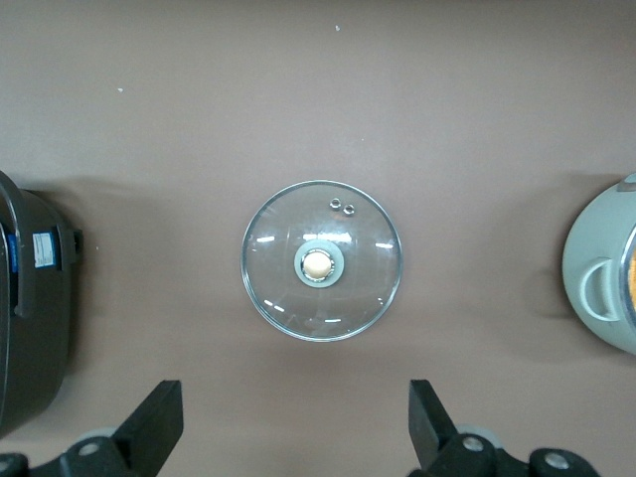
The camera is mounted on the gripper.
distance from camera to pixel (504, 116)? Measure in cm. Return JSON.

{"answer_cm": 53.9}

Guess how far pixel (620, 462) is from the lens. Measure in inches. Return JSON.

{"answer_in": 22.0}

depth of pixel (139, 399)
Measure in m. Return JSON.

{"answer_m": 0.599}

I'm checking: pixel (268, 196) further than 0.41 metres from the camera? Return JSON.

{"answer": true}

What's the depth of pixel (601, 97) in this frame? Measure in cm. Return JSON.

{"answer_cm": 52.9}

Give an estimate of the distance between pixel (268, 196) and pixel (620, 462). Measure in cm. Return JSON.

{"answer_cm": 64.2}

